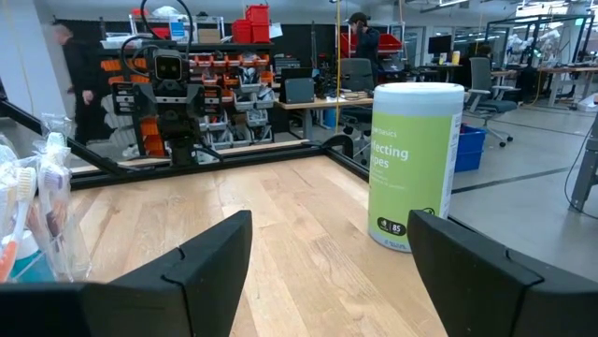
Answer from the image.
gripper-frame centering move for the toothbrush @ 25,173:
246 mm left / 37 mm down
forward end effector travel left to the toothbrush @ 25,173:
145 mm
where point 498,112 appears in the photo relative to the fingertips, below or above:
above
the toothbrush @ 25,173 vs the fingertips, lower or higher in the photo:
higher
